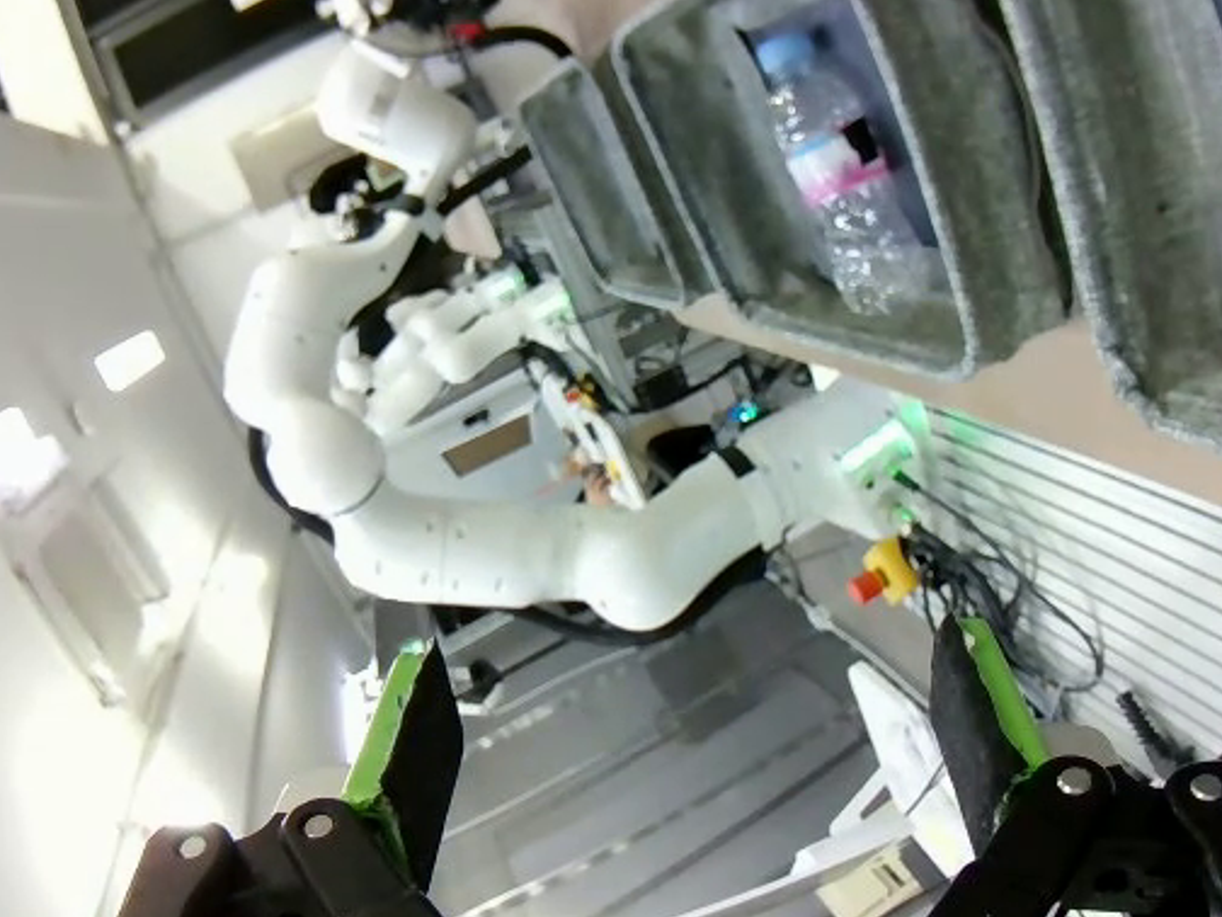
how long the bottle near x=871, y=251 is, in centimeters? 17.3 cm
